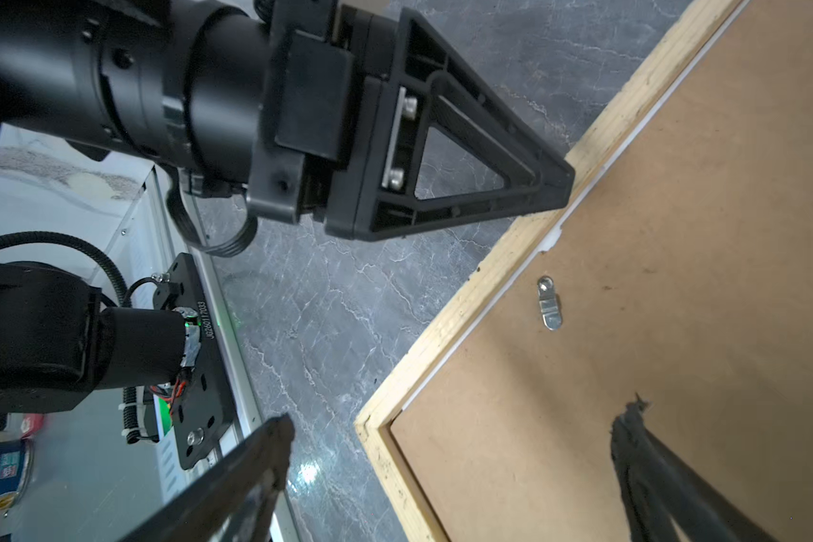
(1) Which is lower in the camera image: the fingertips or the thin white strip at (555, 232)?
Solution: the fingertips
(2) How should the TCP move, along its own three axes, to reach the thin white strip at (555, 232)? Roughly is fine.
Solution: 55 mm to the right; 23 mm up; 86 mm forward
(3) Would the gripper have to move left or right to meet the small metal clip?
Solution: right
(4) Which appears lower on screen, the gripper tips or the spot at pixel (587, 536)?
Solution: the spot at pixel (587, 536)
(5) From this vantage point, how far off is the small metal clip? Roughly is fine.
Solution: 155 mm
